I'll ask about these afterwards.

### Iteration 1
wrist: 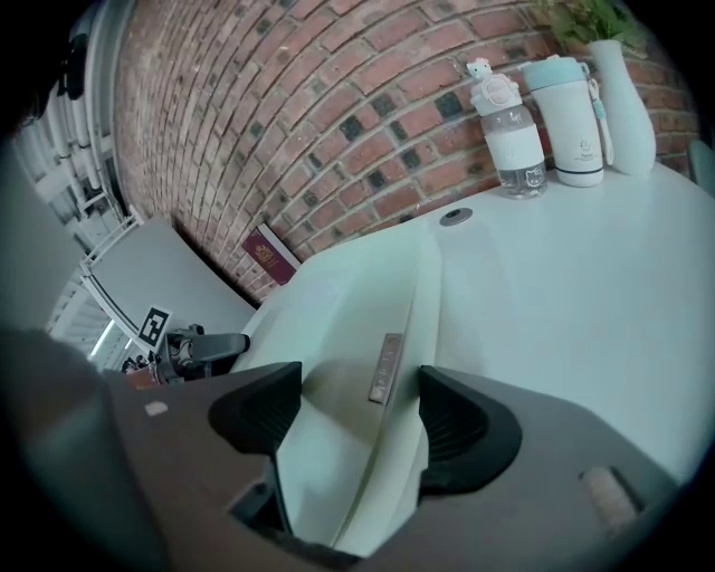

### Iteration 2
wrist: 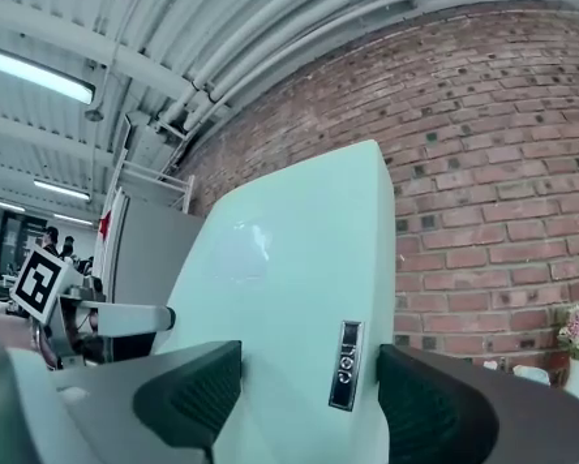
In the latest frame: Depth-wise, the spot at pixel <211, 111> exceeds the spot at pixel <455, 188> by 101.2 cm.
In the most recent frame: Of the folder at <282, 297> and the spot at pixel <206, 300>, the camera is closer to the folder at <282, 297>.
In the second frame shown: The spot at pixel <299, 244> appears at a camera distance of 11.5 cm.
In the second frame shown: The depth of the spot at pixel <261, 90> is 137.1 cm.
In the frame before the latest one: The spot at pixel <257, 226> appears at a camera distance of 47.3 cm.
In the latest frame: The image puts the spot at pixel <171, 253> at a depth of 91.4 cm.
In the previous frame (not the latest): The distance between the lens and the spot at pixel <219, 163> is 37.2 cm.
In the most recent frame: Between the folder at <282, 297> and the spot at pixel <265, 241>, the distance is 4.0 cm.
